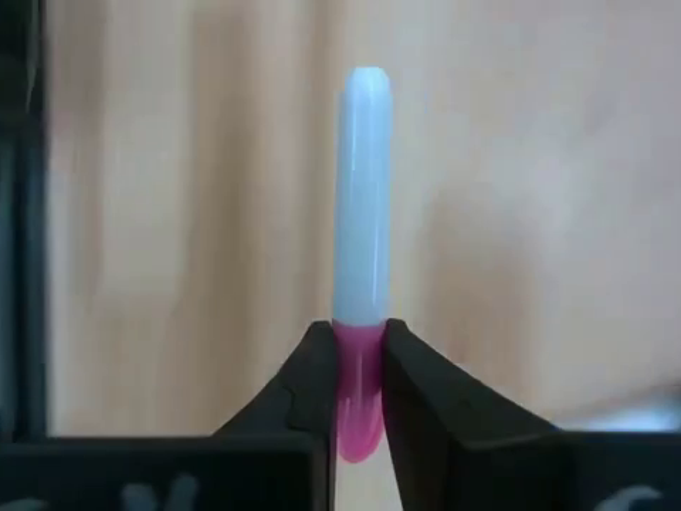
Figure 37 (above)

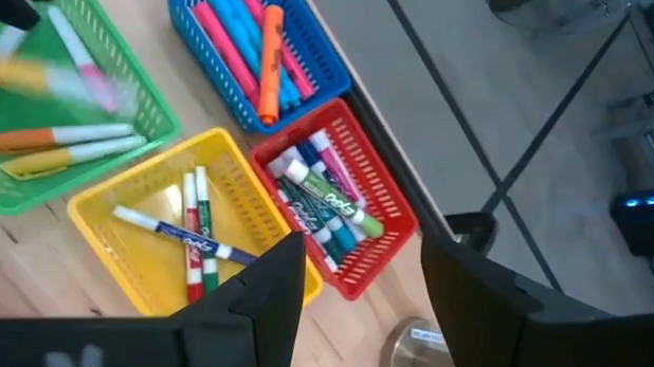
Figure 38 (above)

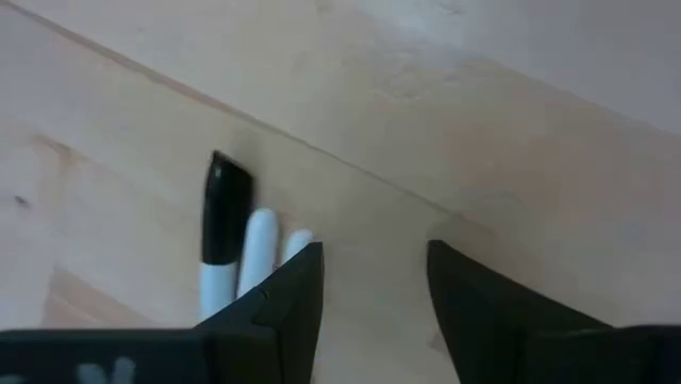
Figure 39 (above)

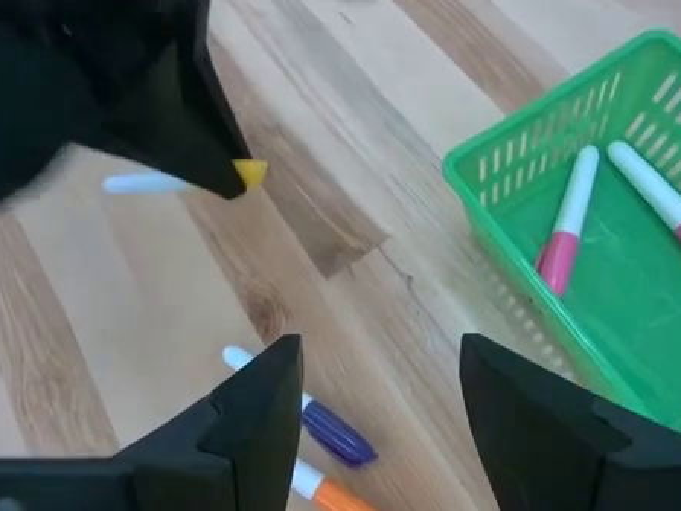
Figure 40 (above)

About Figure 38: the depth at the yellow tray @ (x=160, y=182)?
roughly 27.2 centimeters

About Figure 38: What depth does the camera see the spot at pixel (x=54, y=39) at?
roughly 26.0 centimeters

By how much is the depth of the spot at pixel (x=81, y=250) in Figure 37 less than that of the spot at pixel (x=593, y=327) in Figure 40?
5.7 centimeters

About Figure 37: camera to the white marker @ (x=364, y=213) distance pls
roughly 9.5 centimeters

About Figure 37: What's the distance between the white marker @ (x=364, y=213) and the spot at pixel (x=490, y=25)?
roughly 10.8 centimeters

